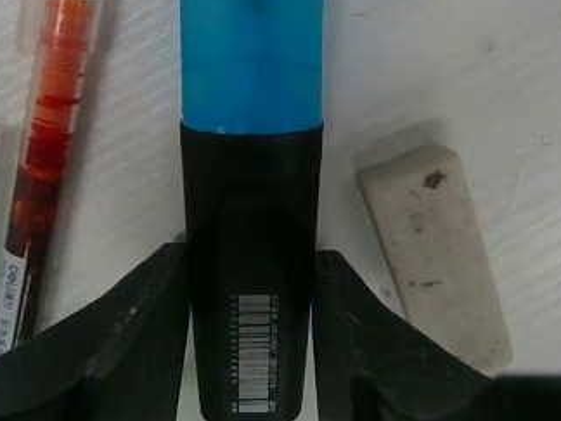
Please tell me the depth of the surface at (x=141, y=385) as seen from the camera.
9.8cm.
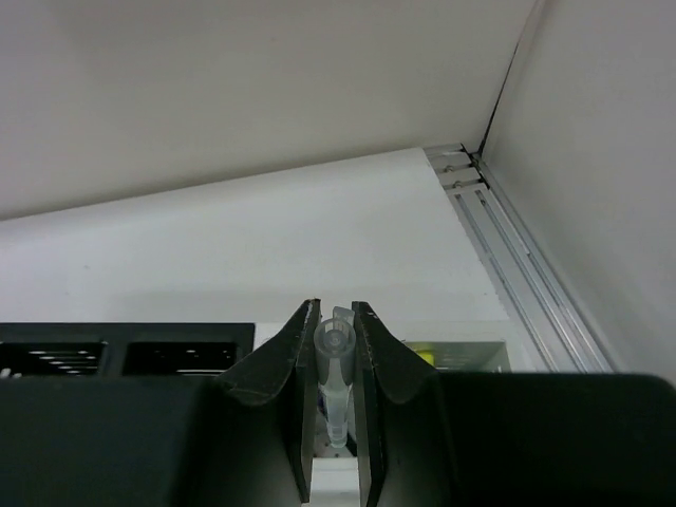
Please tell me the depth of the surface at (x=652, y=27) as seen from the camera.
34.3cm.
